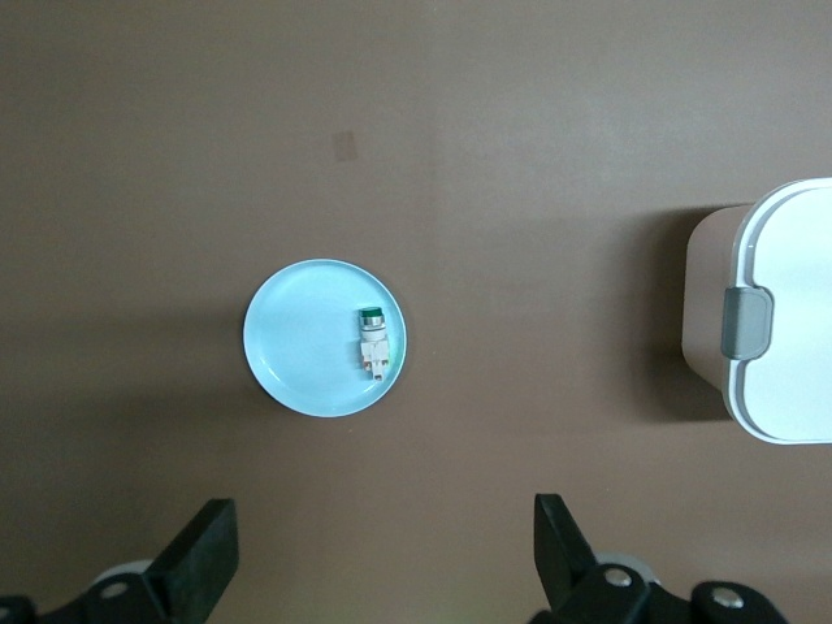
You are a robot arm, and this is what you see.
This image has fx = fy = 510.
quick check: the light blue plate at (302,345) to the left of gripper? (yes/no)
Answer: Yes
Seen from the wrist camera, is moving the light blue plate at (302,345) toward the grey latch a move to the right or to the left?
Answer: Right
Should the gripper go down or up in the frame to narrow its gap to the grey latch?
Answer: Up
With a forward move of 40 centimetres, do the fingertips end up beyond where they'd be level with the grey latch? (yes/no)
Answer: Yes
